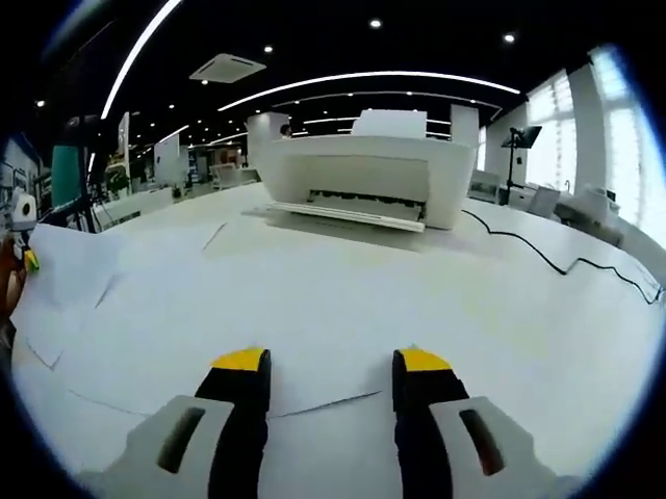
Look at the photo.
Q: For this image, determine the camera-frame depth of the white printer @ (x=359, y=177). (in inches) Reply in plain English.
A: The white printer @ (x=359, y=177) is at a depth of 15.1 inches.
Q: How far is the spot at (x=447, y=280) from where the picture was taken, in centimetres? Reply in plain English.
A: The spot at (x=447, y=280) is at a depth of 19.7 centimetres.
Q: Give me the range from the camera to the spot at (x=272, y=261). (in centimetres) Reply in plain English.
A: In camera coordinates, the spot at (x=272, y=261) has a depth of 23.7 centimetres.
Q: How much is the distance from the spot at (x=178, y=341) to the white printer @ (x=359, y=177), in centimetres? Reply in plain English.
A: The segment joining the spot at (x=178, y=341) and the white printer @ (x=359, y=177) has a length of 36.9 centimetres.
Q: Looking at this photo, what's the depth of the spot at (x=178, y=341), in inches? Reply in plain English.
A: The spot at (x=178, y=341) lies at roughly 4.6 inches from the camera.
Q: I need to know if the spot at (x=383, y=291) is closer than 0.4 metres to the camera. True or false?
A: True
